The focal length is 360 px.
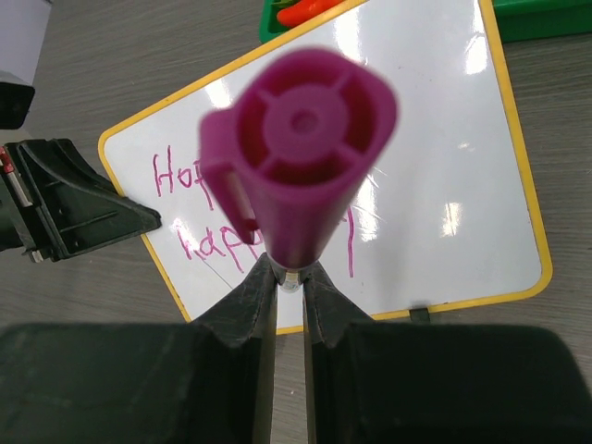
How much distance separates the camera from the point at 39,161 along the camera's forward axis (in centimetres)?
28.4

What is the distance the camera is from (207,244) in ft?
0.994

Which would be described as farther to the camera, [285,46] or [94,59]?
[94,59]

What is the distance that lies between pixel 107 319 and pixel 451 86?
1.477ft

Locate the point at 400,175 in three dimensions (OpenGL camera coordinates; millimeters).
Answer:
(67, 30, -234)

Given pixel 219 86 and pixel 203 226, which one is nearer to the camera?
pixel 219 86

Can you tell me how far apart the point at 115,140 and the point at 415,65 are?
230mm

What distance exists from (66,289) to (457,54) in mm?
537

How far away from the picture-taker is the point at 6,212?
0.284 meters

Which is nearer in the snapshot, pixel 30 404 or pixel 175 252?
pixel 30 404

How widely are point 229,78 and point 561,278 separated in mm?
270

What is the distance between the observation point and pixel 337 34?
21.3 centimetres

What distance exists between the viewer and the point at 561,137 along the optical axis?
0.885ft

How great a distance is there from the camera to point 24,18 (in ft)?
2.259

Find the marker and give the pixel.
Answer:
[300, 156]

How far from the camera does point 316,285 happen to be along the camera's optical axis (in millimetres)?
107

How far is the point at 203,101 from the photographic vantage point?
0.255m

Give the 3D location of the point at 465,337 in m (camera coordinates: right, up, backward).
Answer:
(0.016, -0.011, -0.034)
